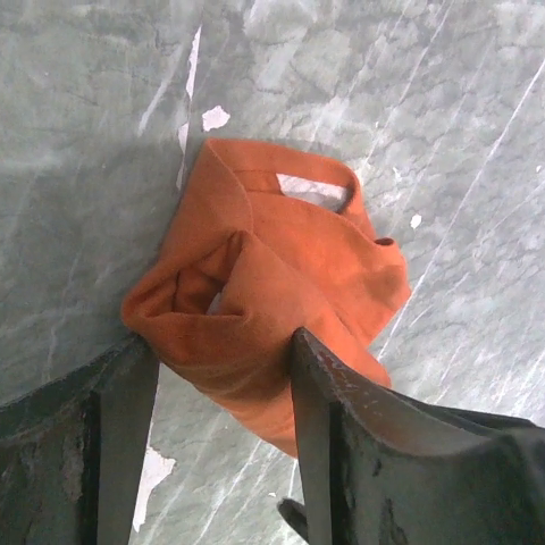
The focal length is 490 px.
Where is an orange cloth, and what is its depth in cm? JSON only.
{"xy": [233, 256], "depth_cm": 13.6}
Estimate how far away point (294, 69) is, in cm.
14.4
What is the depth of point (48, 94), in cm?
11.0
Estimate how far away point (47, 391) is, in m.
0.093
